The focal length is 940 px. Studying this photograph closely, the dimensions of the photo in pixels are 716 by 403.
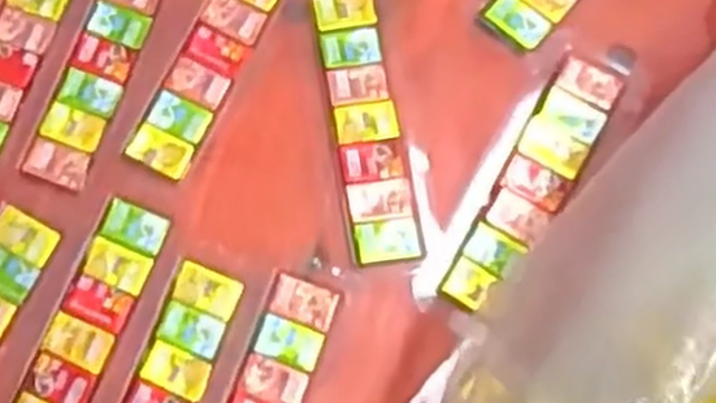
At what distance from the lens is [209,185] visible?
387 millimetres

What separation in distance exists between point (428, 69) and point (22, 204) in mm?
182

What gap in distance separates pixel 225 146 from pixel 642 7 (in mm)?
190

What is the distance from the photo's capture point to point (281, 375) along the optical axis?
372 millimetres

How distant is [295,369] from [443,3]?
6.78 inches

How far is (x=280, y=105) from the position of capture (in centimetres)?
40.0

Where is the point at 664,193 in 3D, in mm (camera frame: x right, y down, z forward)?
(105, -4, 351)

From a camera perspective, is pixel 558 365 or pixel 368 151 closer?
pixel 558 365

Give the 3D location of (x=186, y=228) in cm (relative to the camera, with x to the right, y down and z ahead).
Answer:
(-7.1, 1.1, 38.1)

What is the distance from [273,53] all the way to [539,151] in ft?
0.39

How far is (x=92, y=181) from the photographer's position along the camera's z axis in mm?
380

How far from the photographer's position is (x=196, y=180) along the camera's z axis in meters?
0.39

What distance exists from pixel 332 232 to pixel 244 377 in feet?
0.22

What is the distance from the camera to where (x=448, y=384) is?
37.7cm

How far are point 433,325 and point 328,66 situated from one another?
11.6 cm

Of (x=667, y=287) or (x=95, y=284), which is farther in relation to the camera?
(x=95, y=284)

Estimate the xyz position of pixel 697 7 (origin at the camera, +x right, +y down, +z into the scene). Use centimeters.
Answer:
(14.4, -8.5, 43.0)

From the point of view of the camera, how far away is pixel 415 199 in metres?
0.39

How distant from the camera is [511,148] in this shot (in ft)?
1.33

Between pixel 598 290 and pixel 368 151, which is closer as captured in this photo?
pixel 598 290

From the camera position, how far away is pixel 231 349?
0.37 m
